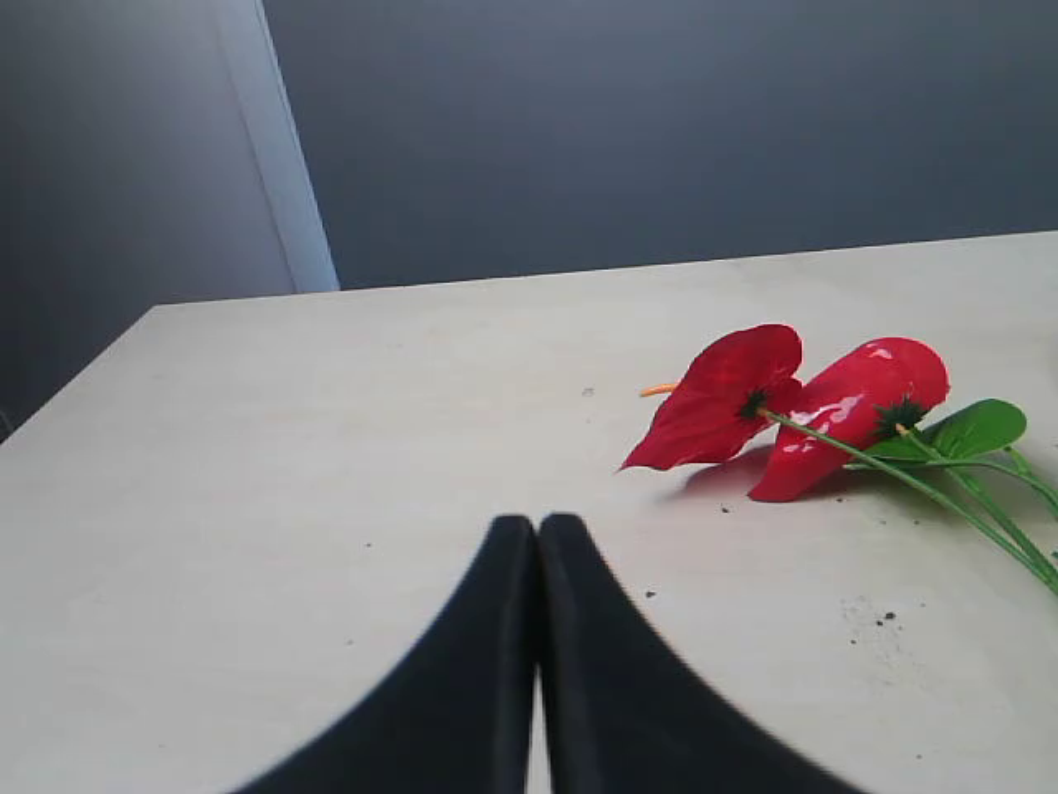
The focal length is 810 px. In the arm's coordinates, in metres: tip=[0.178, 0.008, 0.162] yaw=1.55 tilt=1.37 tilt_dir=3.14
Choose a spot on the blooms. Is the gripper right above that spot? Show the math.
Blooms: pixel (777, 406)
Spot straight below the gripper: below the image
Offset right in the image ≈ 0.115 m
Offset up in the image ≈ 0.263 m
Image right, in the arm's axes = (cos(yaw), sin(yaw)) = (cos(1.55), sin(1.55)) = (0.021, 1.000)
Image up, in the arm's axes = (-sin(yaw), cos(yaw)) = (-1.000, 0.021)
Move = offset right × image right + offset up × image up = 0.115 × (0.021, 1.000) + 0.263 × (-1.000, 0.021) = (-0.261, 0.121) m
Target = tip + move = (0.178, 0.008) + (-0.261, 0.121) = (-0.083, 0.129) m
Length of the move = √((-0.261)² + 0.121²) = 0.288 m
Lined up (within 0.02 m)? 0.288 ≥ 0.02, so no
